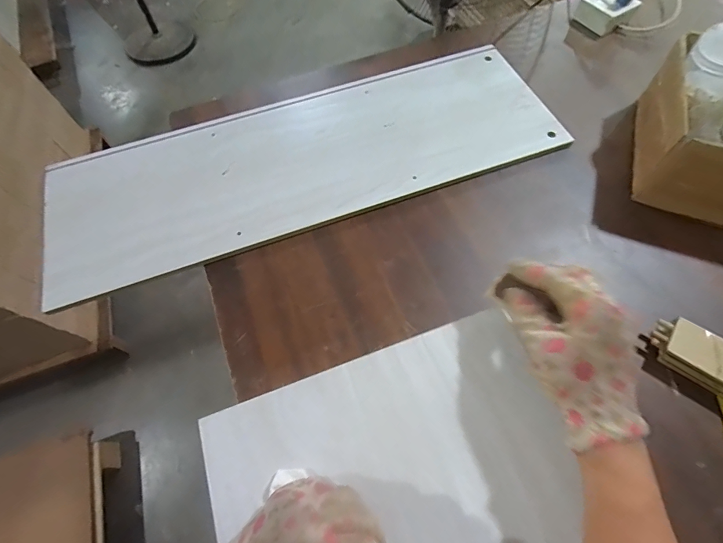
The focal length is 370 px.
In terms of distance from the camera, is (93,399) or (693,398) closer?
(693,398)

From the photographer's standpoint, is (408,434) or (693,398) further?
(693,398)

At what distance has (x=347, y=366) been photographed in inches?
12.75

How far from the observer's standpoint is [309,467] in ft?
0.938

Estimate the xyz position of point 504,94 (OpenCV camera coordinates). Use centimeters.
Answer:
(25.8, -31.9, 66.4)

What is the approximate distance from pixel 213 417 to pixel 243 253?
28.6 centimetres

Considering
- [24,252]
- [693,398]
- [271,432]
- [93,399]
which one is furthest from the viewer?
[93,399]

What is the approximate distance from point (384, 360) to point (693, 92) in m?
0.596

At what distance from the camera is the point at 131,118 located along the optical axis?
75.19 inches

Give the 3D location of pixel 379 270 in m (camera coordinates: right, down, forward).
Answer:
(0.026, -0.002, 0.525)

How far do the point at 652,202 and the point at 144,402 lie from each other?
4.655 feet

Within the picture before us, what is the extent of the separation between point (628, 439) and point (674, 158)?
438mm

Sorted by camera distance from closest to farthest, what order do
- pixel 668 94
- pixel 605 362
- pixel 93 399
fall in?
pixel 605 362 → pixel 668 94 → pixel 93 399

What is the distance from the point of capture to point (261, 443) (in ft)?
0.982

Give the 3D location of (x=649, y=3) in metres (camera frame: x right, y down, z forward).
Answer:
(0.591, -0.551, 0.758)

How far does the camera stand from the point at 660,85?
1.878ft

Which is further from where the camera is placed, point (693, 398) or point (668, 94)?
point (668, 94)

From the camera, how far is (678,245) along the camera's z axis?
1.763 ft

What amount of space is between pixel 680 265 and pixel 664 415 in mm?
211

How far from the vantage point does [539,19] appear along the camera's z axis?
2.537ft

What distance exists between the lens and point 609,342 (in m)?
0.240

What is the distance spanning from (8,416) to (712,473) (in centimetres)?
178.6

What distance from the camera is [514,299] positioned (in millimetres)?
293
